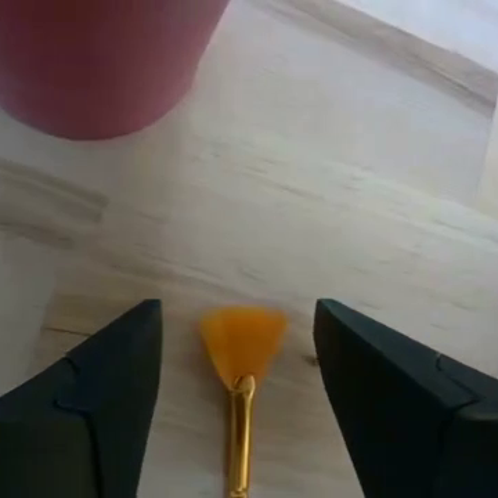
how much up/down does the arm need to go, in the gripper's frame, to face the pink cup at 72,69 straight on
up 2.2 inches

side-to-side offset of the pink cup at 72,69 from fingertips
left 1.2 inches

